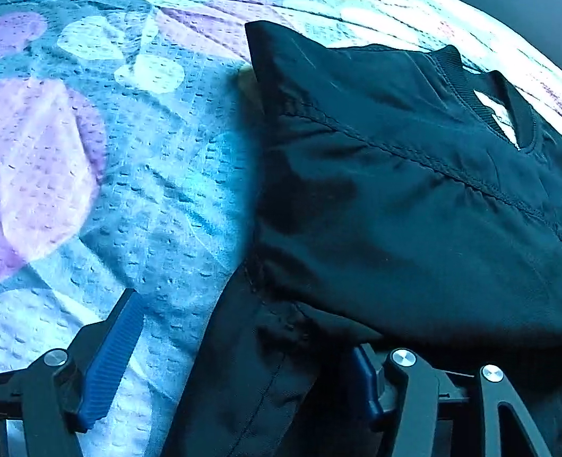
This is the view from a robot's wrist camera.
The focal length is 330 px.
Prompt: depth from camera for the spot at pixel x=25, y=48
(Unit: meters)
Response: 0.166 m

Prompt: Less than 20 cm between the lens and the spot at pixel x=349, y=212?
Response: yep

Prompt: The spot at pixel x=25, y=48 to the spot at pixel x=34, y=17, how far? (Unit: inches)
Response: 2.7 in

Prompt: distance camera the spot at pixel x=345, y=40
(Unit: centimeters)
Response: 25.1 cm

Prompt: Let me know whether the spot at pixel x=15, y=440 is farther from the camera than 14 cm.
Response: nope

